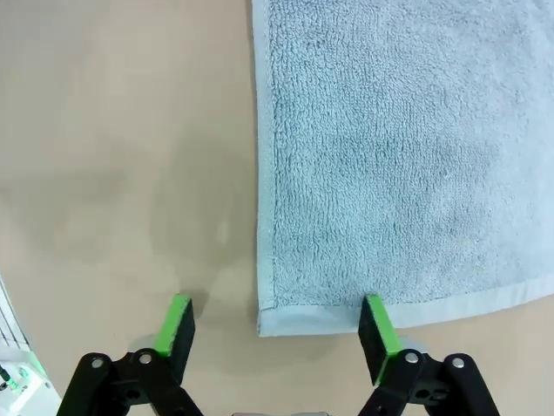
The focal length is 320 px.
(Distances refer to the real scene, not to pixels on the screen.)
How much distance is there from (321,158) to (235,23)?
2.61 inches

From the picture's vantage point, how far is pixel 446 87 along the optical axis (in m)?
0.119

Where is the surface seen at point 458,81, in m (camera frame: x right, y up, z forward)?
(0.082, 0.058, 0.118)

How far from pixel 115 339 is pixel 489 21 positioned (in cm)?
26.1

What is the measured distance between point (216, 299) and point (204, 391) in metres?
0.071

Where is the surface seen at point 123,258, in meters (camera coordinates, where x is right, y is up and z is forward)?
(-0.074, -0.024, 0.139)

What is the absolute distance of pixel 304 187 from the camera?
5.13 inches

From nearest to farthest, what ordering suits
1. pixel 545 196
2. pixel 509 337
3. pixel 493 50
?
pixel 493 50 < pixel 545 196 < pixel 509 337

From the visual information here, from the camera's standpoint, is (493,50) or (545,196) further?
(545,196)

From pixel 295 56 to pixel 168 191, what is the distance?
7.7 centimetres

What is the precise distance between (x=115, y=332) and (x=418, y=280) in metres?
0.166

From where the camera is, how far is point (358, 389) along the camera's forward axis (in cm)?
16.8

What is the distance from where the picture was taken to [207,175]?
12.9 centimetres

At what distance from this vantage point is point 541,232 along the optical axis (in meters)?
0.140

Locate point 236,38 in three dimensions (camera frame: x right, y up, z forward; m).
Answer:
(-0.016, 0.068, 0.113)

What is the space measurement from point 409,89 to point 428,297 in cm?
10.5

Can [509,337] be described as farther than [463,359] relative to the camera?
Yes

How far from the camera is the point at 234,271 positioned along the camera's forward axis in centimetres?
14.2

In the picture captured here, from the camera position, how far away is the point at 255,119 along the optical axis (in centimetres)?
12.4

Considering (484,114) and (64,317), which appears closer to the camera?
(484,114)

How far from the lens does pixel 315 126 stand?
4.83 inches

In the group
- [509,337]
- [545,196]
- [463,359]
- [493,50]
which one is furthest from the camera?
[509,337]

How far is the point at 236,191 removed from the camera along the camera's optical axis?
131 millimetres
